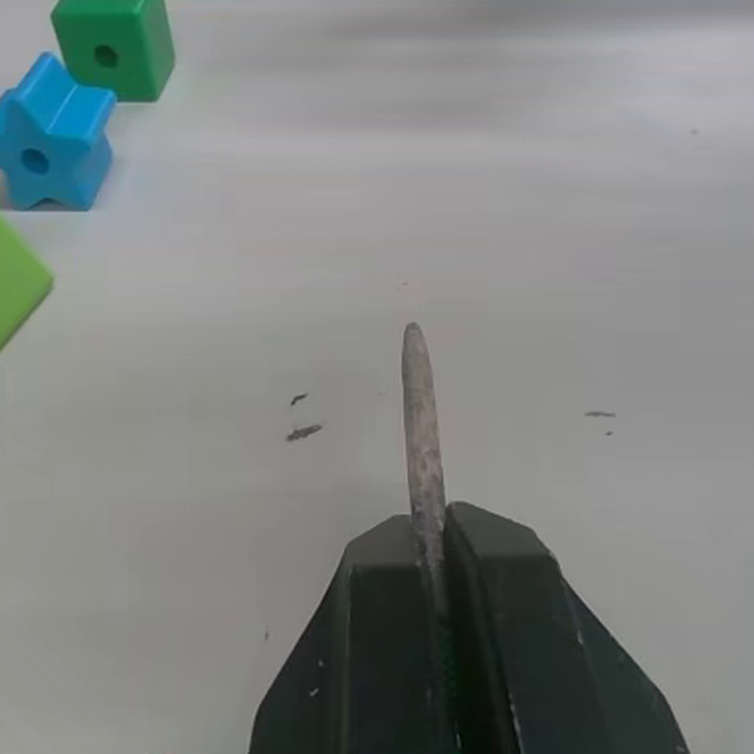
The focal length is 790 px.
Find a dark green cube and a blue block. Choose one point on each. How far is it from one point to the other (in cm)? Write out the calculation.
Dark green cube: pixel (113, 32), depth ~ 24.0 cm
Blue block: pixel (42, 135), depth ~ 20.0 cm
Offset in the image plane ~ 4.9 cm
Depth offset = 24.0 - 20.0 = 4.0 cm
Total distance = sqrt(offset in the image plane**2 + depth offset**2) = sqrt(4.9**2 + 4.0**2) = 6.3 cm
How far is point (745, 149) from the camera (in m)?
0.230
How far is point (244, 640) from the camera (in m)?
0.134
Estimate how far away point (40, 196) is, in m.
0.213
